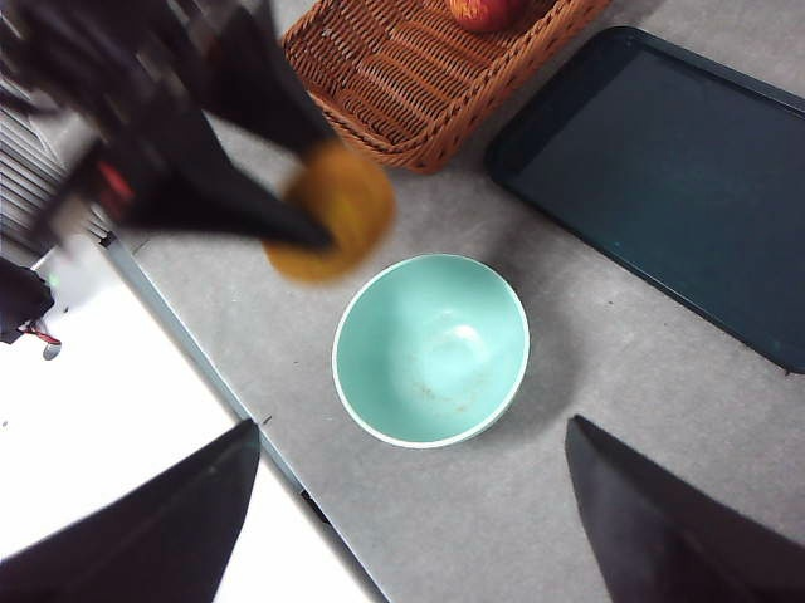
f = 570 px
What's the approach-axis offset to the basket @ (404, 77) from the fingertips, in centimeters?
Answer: about 41.7 cm
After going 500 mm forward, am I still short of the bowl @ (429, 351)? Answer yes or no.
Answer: no
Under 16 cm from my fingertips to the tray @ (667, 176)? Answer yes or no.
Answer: no
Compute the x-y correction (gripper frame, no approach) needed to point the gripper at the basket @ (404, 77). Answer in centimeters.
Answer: left: 0.7 cm and up: 7.4 cm
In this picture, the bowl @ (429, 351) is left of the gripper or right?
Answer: right
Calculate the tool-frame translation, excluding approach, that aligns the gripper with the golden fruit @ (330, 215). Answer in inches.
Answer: left: 1.3 in and up: 0.9 in
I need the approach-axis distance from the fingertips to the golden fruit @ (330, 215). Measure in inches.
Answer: about 4.4 in
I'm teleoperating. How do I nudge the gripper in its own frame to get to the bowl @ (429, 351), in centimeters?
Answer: right: 1.1 cm, down: 10.0 cm and forward: 24.2 cm
